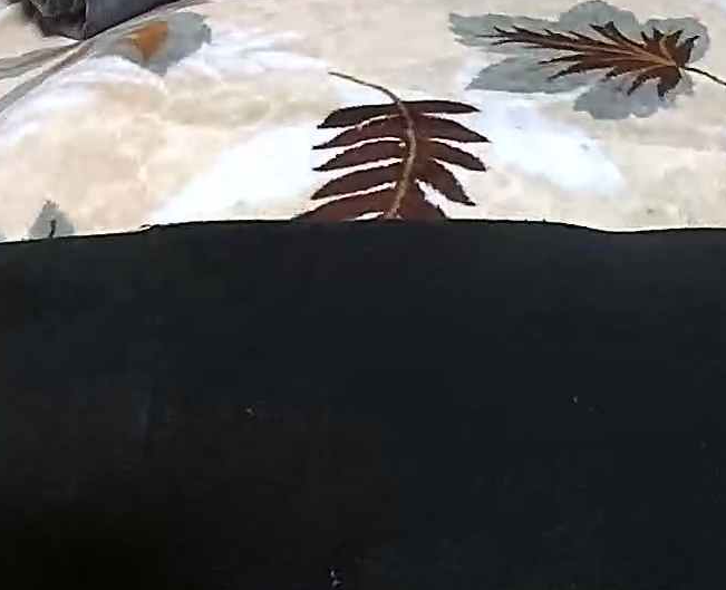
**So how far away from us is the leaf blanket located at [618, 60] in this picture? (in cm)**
30.9 cm

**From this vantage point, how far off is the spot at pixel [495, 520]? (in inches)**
4.8 in

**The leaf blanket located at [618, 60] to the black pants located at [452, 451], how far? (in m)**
0.253 m

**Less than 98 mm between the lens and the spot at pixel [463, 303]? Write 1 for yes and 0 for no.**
0

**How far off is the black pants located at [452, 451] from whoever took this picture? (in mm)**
133 mm

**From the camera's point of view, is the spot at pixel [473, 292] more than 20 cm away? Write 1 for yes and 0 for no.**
0

